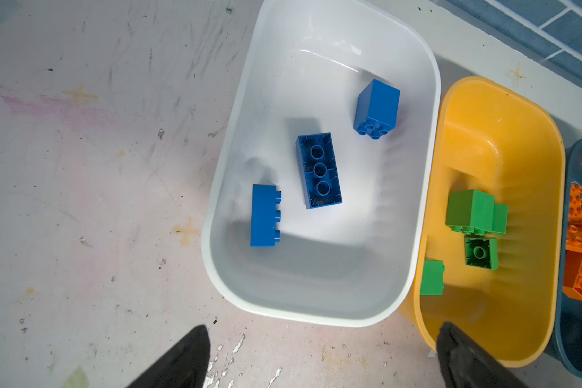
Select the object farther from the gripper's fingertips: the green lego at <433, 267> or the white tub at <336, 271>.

green lego

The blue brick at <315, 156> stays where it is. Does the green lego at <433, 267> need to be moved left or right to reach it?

left

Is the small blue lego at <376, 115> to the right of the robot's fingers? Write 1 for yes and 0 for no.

1

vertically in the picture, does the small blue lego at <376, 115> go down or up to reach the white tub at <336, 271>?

down

